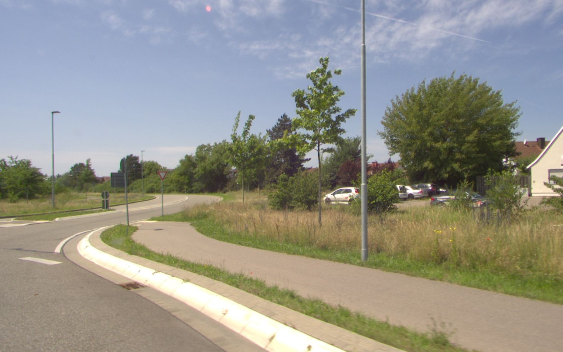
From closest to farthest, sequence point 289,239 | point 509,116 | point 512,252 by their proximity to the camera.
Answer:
point 512,252
point 289,239
point 509,116

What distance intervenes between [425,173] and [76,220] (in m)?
35.8

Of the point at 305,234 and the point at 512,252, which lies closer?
the point at 512,252

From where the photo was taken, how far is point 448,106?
3860 centimetres

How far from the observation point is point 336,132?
42.1 ft

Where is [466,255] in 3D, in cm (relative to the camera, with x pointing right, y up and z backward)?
(358, -148, -679)

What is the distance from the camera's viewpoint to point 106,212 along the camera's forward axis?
26375 mm

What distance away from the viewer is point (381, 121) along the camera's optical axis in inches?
1688

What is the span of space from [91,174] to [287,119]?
33.8 metres

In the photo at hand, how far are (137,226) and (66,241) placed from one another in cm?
412

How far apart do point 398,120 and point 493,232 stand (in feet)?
129

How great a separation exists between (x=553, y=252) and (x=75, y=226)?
58.9 feet

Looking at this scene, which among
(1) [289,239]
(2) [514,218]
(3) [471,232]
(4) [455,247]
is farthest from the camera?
(2) [514,218]

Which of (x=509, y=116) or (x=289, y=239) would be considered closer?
(x=289, y=239)

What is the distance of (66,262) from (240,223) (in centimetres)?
694

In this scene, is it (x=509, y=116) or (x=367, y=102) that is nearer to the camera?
(x=367, y=102)

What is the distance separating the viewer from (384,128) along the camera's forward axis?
1717 inches

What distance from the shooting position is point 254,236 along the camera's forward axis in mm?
11934

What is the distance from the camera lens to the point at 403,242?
26.5 ft

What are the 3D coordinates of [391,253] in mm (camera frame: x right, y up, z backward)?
(2572, -1738, -8290)

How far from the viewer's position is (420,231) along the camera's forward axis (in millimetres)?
8027

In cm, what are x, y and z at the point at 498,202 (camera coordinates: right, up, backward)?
(720, -84, -1160)

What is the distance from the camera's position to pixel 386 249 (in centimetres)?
845
